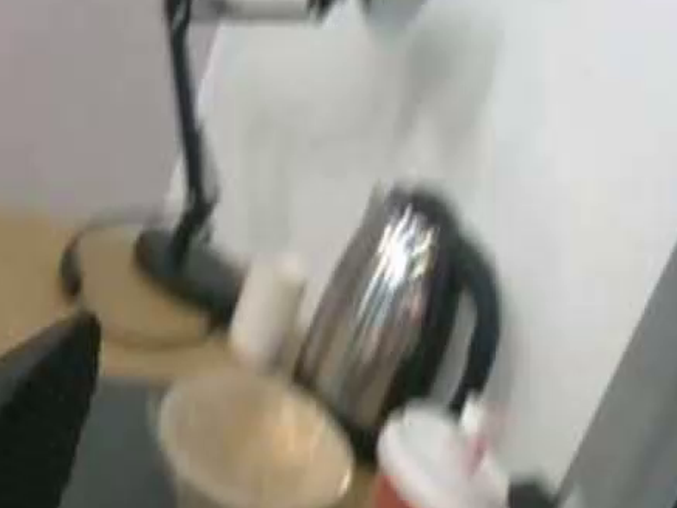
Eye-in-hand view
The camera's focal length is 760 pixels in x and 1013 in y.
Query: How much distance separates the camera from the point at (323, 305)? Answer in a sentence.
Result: It's 34.6 in away.
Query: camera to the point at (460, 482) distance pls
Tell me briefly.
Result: Around 17.2 in.
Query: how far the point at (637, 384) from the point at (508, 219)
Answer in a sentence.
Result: I get 7.9 in.
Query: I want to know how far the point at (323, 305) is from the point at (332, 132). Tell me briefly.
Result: Looks like 11.6 in.
